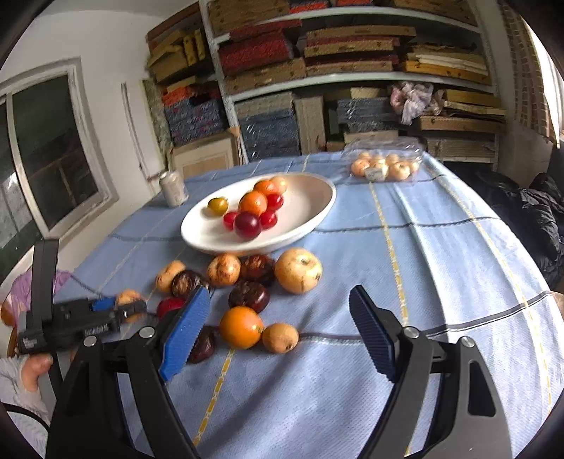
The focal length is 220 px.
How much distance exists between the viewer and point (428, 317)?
0.502 feet

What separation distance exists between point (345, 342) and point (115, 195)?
5.250ft

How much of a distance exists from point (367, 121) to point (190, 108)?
128.5cm

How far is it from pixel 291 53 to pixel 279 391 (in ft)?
4.67

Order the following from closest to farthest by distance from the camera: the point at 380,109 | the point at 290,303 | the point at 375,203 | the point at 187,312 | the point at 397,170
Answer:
the point at 187,312
the point at 290,303
the point at 375,203
the point at 397,170
the point at 380,109

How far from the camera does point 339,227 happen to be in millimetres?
304

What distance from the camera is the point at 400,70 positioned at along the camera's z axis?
859mm

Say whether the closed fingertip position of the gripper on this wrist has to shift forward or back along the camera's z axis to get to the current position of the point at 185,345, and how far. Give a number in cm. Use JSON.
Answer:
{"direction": "back", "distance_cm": 5.1}

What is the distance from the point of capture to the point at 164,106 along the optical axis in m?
1.40

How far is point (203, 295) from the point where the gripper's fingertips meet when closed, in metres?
0.05

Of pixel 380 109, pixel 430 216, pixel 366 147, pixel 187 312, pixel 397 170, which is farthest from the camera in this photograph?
pixel 380 109

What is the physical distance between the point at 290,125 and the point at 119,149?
1.21 metres

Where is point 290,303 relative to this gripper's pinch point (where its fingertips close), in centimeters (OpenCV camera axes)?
(1.1, 3.6, 8.4)

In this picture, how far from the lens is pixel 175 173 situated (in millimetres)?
508

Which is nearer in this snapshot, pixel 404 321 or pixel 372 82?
pixel 404 321

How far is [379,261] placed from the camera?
230 millimetres

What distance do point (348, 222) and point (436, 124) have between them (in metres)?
1.13

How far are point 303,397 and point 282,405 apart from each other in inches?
0.69

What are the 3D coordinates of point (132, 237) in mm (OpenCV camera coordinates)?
(-349, 13, 434)

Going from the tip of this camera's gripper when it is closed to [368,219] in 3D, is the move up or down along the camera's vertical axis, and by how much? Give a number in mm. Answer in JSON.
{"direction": "up", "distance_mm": 56}

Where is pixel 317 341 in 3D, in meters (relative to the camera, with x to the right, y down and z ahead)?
(0.033, 0.095, 0.169)

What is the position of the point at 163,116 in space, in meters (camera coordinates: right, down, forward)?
(-0.963, -0.964, 1.427)

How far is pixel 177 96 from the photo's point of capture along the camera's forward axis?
135.3 cm

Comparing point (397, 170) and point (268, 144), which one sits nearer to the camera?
point (397, 170)

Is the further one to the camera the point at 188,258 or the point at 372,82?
the point at 372,82

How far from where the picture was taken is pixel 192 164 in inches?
57.08

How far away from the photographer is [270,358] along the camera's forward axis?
0.541 feet
